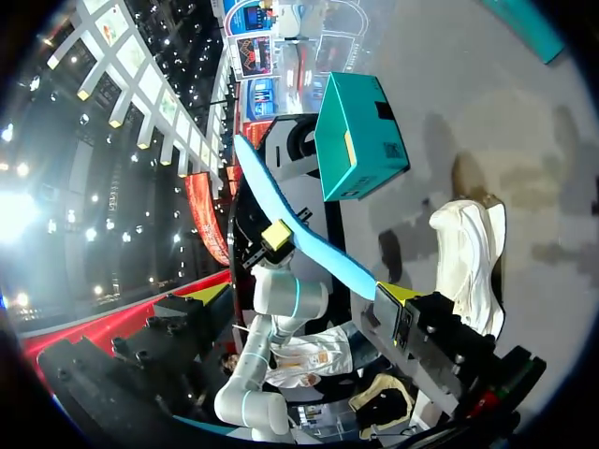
Question: Has the spot at (172, 134) got more than 300 centimetres of space between it and the camera? (yes/no)
Answer: yes

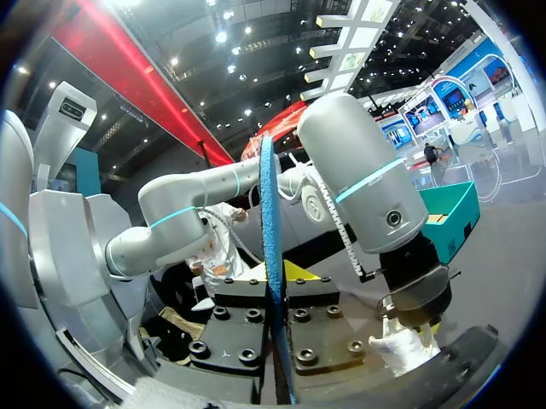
Question: Has the spot at (365, 262) got more than 100 centimetres of space between it and the camera? (yes/no)
Answer: no

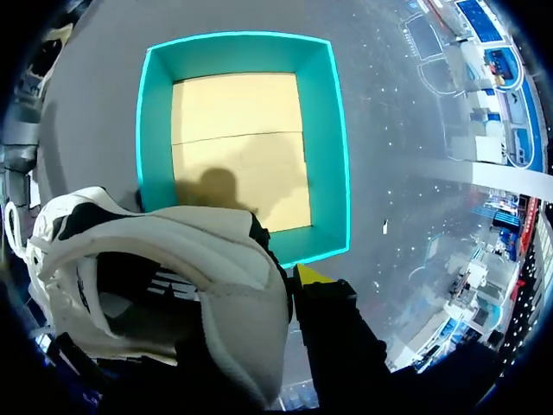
Question: Has the spot at (206, 188) got more than 20 centimetres of space between it and the camera? (yes/no)
Answer: yes

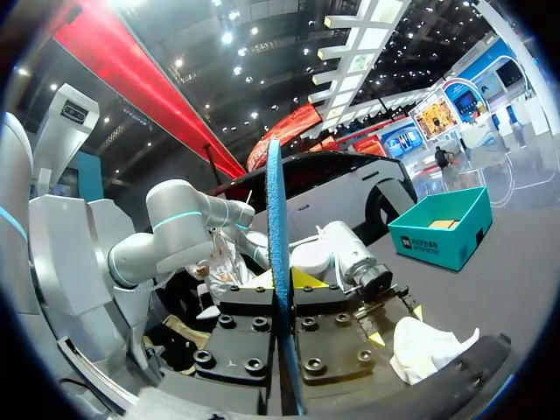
Question: Has the spot at (346, 101) got more than 1000 centimetres of space between it and the camera? (yes/no)
Answer: no

